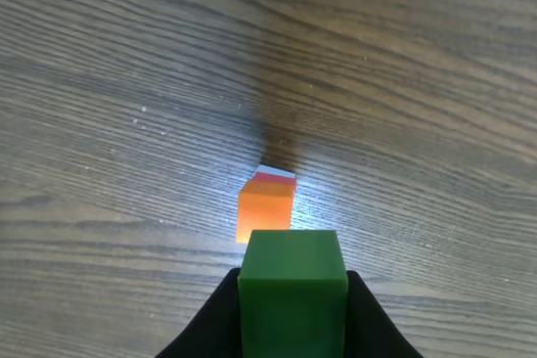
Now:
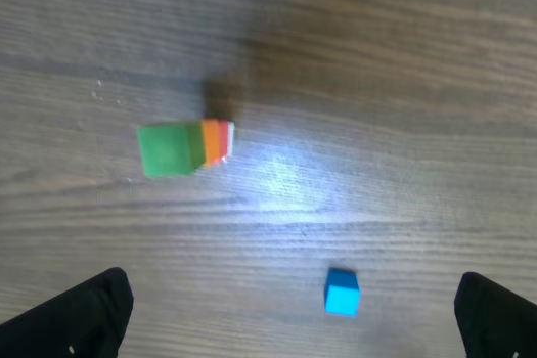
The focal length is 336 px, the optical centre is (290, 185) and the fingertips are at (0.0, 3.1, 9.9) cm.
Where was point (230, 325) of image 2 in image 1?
out of view
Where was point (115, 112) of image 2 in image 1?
[156, 143]
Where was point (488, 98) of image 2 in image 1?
out of view
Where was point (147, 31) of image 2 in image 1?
[211, 58]
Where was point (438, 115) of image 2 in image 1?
[523, 192]
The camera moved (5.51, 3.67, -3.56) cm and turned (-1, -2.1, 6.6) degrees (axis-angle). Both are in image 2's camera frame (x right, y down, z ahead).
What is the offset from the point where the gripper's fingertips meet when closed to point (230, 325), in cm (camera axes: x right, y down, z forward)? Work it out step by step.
In image 1: out of view, so can't triangulate
Depth ≈ 32.3 cm
Right of the camera = (x − centre x) × depth ÷ focal length = (230 − 290) × 32.3 ÷ 336 = -5.8 cm
Down from the camera = (y − centre y) × depth ÷ focal length = (325 − 185) × 32.3 ÷ 336 = 13.5 cm
From the fingertips = (right, down, depth) − fingertips = (-5.8, 13.5, 32.3) − (0.0, 3.1, 9.9) = (-5.8, 10.4, 22.4) cm
Between the fingers? no
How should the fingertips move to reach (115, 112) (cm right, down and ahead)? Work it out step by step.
In image 1: (156, 143)
Lens distortion: small
With the camera's turn undone = (156, 143) rotated by (1, 2.1, -6.6) degrees = (166, 152)
Shift in x = 166 − 115 = 51 px
Pixels from centre = 166 − 290 = -124 px
Depth = (focal length × move right − pixels from centre × move ahead) ÷ shift = (336 × 5.51 − (-124) × (-3.56)) ÷ 51 = (1851.36 − 441.44) ÷ 51 = 1409.92 ÷ 51 = 27.6 cm
Right of the camera ≈ -14.6 cm
Down from the camera ≈ -6.1 cm
From the fingertips = (right, down, depth) − fingertips = (-14.6, -6.1, 27.6) − (0.0, 3.1, 9.9) = (-14.6, -9.2, 17.7) cm
Between the fingers? no
